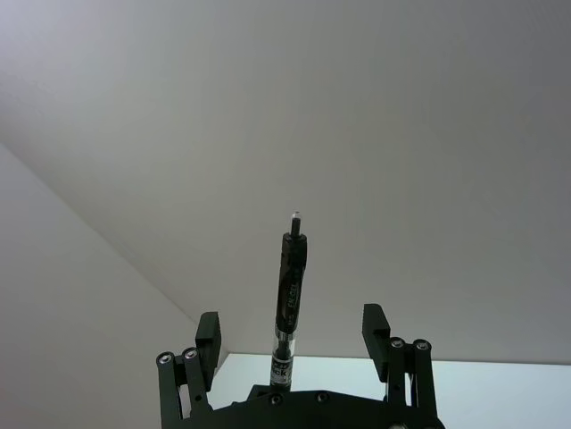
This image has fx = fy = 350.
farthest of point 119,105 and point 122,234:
point 122,234
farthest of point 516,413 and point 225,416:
point 516,413
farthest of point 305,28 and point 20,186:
point 20,186
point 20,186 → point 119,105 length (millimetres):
472
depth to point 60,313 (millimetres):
736
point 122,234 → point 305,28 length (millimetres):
608
